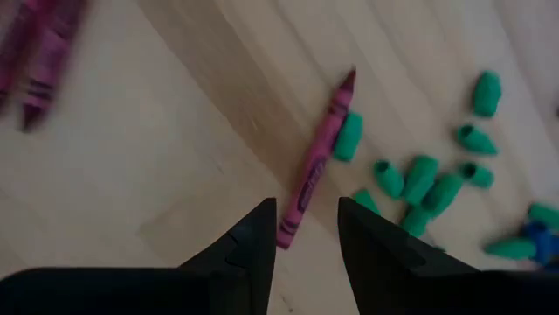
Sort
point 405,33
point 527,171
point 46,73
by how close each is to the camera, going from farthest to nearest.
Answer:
point 527,171
point 405,33
point 46,73

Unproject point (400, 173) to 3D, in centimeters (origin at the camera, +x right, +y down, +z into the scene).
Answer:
(5.9, 0.7, 14.4)

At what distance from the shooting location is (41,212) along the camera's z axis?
0.12 m

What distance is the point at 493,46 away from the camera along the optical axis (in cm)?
14.3

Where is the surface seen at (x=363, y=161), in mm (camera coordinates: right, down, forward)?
(40, 1, 142)

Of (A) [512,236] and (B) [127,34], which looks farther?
(A) [512,236]

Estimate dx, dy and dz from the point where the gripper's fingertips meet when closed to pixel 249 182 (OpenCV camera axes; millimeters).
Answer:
(-27, -7, 26)

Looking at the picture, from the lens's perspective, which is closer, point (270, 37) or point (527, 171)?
point (270, 37)

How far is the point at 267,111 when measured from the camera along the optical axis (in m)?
0.13

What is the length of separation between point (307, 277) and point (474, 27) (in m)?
0.15

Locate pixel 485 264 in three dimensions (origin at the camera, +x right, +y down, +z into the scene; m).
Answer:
(0.116, 0.060, 0.161)

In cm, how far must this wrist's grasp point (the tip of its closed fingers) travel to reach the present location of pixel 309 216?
3.4

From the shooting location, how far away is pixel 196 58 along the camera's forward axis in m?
0.12

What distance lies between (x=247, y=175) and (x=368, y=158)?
60 mm

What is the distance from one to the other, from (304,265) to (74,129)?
0.405ft

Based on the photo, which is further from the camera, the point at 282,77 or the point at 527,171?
the point at 527,171

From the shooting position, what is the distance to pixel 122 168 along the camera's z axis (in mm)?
126

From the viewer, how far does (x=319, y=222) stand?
0.470 feet

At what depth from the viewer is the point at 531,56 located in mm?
147

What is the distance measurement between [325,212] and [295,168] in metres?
0.03

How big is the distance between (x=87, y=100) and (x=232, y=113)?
6.1 cm

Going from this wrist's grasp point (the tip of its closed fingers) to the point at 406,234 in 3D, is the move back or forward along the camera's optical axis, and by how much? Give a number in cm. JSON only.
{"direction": "back", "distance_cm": 3.6}

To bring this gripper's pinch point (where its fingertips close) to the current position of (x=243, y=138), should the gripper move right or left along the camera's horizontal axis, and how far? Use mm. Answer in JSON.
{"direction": "left", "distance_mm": 29}

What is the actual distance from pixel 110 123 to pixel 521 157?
20.9 cm

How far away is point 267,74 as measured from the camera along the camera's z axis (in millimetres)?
129

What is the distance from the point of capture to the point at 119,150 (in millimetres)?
124

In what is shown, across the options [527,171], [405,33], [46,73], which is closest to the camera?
[46,73]
